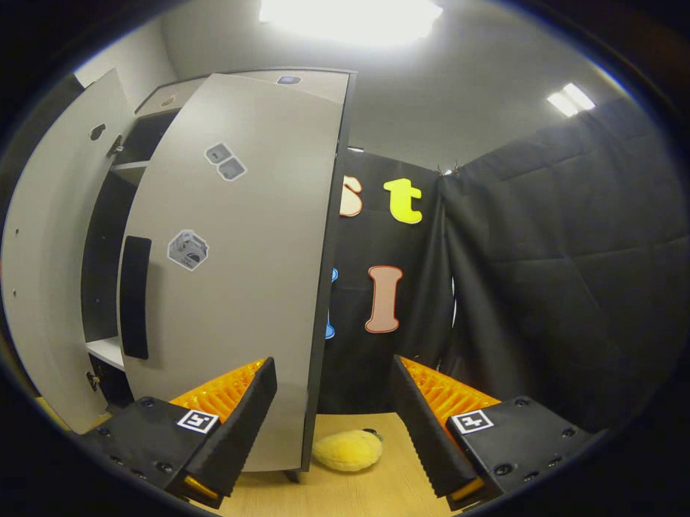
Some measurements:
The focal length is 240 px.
What's the 3D distance point 491,190 to point 318,257?
A: 91cm
B: 51cm
C: 28cm
D: 16cm
A
Camera distance of point 359,355?
A: 321cm
B: 168cm
C: 87cm
D: 615cm
C
What's the as-the-crow-flies distance from point 476,220 to point 319,241?
A: 61cm
B: 86cm
C: 171cm
D: 121cm
B
depth of point 362,179
A: 246cm
B: 102cm
C: 66cm
D: 159cm
B
Who's farther from the camera here, point 318,257 or point 491,190?
A: point 318,257
B: point 491,190
B
If I'm looking through this camera, how far away is point 476,220?
A: 566cm
B: 166cm
C: 90cm
D: 306cm
C
